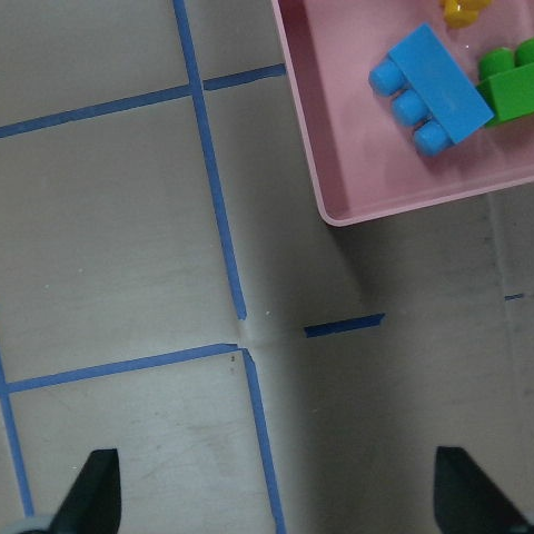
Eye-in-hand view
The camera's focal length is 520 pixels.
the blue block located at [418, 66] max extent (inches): 3.7
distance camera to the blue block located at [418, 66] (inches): 16.7
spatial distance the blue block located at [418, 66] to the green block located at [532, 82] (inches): 3.7
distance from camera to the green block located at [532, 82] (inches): 16.5
